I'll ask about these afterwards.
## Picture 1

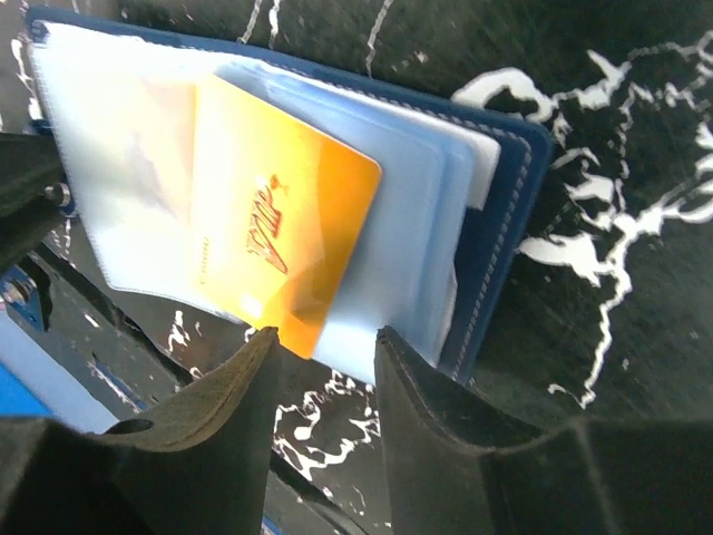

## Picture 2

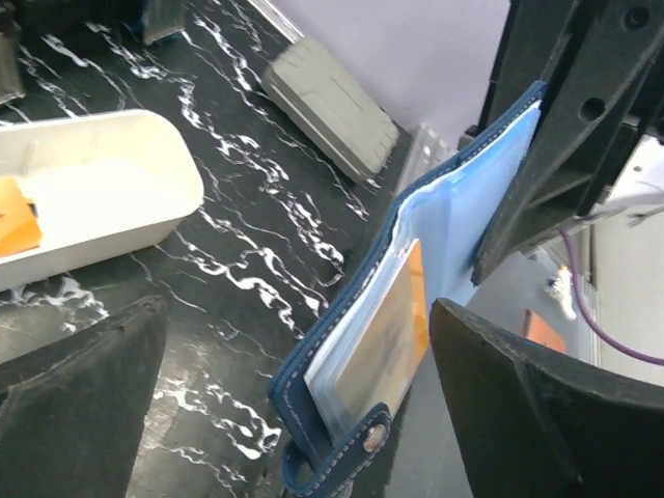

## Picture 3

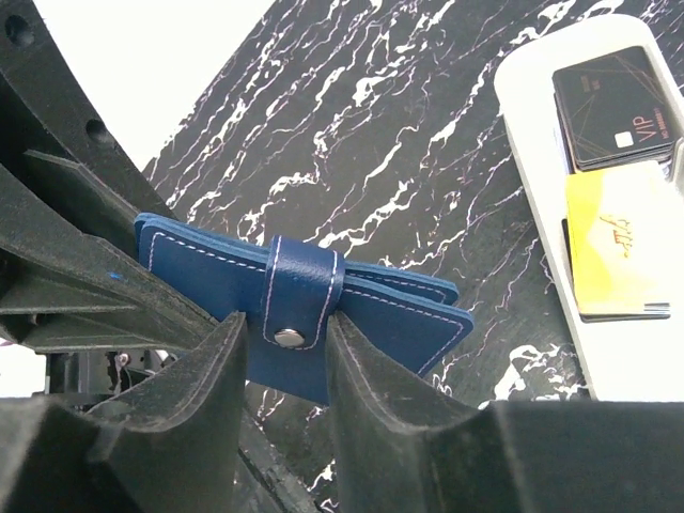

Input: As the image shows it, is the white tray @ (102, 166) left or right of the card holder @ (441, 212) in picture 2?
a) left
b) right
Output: a
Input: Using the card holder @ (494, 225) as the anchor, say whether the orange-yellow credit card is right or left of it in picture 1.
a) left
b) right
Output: a
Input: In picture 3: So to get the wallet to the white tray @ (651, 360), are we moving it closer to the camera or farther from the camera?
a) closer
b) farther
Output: b
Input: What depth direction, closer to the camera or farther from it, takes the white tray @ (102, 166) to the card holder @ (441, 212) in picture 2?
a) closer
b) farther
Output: a
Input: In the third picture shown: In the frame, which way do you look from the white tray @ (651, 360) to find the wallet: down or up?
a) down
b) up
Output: b
